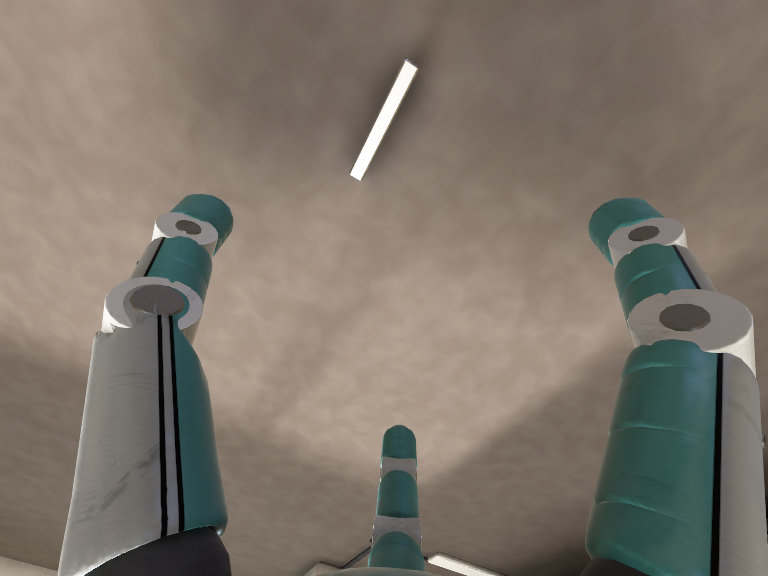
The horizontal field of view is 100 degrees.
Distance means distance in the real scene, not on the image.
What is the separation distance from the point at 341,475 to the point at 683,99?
35.99 inches

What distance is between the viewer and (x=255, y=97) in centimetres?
38.3

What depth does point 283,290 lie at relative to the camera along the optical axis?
522mm

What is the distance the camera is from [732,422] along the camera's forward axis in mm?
47

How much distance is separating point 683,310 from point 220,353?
0.667 metres

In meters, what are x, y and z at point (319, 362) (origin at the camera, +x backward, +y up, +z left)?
(-0.600, -0.140, 0.121)

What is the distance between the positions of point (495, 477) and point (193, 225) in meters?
0.862

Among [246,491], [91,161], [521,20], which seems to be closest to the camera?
[521,20]

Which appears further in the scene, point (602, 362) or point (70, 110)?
point (602, 362)

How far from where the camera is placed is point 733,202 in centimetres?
40.5

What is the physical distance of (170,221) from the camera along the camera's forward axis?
0.093 metres

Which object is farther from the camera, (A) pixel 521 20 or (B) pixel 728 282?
(B) pixel 728 282

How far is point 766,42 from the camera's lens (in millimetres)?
326

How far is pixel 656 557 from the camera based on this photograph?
39 mm

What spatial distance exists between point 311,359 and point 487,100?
489mm

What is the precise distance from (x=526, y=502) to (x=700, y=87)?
2.868 feet

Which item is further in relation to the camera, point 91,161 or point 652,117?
point 91,161

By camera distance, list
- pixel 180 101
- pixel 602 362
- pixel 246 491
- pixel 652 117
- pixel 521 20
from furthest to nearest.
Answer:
pixel 246 491 > pixel 602 362 > pixel 180 101 > pixel 652 117 > pixel 521 20

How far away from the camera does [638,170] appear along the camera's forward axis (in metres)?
0.394

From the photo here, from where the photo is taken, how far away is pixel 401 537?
111 mm

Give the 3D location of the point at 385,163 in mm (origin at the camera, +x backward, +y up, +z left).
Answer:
(-411, 160, -2)

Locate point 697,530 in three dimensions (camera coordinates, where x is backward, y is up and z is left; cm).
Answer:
(-4.0, -3.0, -3.9)

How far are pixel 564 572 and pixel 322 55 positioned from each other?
4.705 ft
